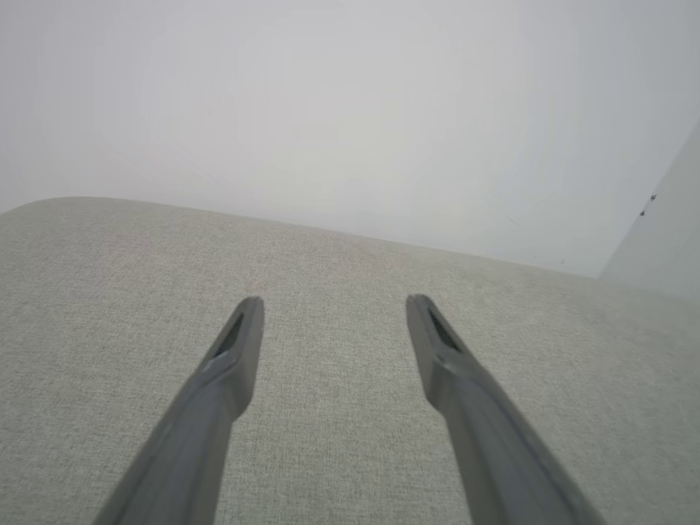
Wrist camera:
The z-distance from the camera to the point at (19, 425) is 19.2 centimeters.
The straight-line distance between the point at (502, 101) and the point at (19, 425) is 69.8 centimeters.
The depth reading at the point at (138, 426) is 20.5 centimeters.
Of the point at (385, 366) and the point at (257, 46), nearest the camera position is the point at (385, 366).
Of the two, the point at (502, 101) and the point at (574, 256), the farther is the point at (574, 256).
